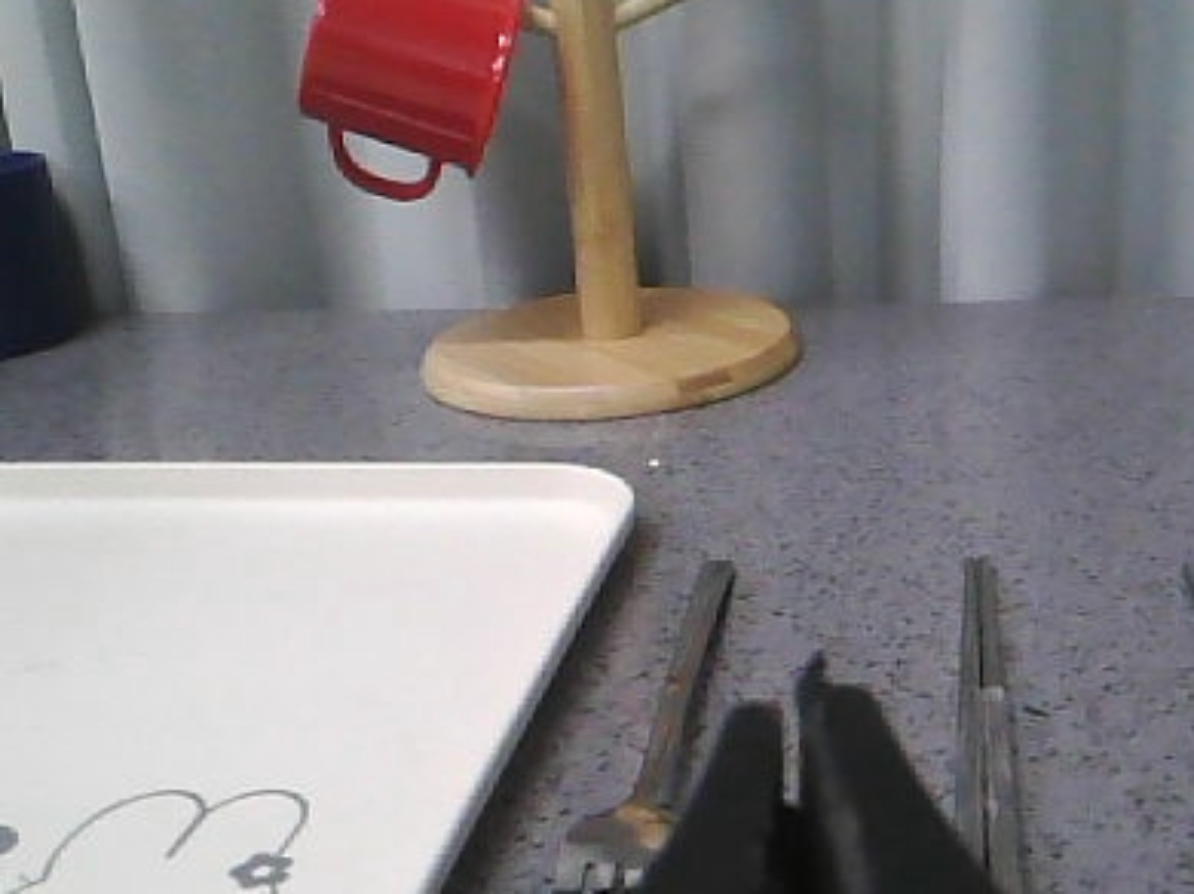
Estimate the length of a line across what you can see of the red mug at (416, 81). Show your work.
Actual size ≈ 6.7 cm
Endpoints: (306, 53), (499, 103)
Apparent size = √((499 - 306)² + (103 - 53)²) = 199 px
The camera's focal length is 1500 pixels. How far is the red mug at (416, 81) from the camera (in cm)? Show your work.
Distance = focal length · actual size / apparent size = 1500 · 6.7 / 199 = 50.5 cm
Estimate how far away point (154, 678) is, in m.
0.372
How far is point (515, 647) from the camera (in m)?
0.377
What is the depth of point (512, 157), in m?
0.683
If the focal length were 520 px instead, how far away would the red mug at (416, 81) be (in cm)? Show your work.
Distance = focal length · actual size / apparent size = 520 · 6.7 / 199 = 17.5 cm
